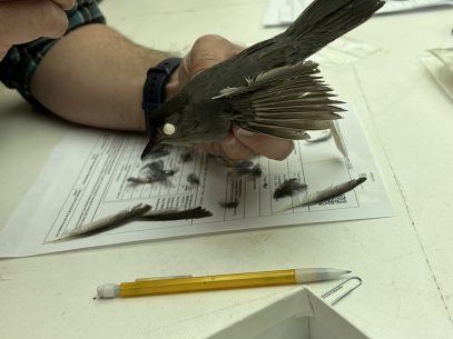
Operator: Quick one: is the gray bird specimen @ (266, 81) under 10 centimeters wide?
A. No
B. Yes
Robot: B. Yes
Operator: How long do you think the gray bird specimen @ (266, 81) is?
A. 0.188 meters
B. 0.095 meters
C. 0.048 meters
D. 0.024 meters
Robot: A. 0.188 meters
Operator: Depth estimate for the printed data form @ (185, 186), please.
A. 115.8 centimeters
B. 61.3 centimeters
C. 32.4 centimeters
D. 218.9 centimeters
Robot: B. 61.3 centimeters
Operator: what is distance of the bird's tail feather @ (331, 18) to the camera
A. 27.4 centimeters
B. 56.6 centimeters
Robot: B. 56.6 centimeters
